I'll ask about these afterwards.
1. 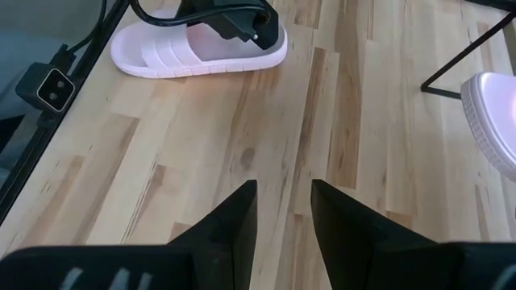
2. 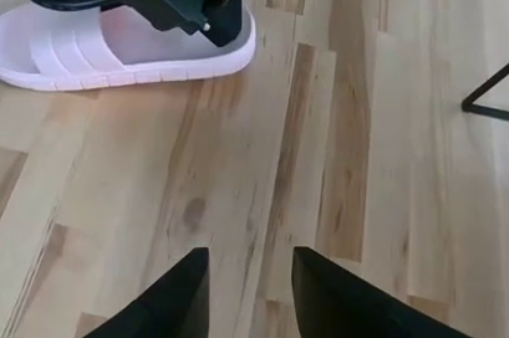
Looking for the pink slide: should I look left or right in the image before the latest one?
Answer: left
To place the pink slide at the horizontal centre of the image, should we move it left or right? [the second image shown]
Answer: right
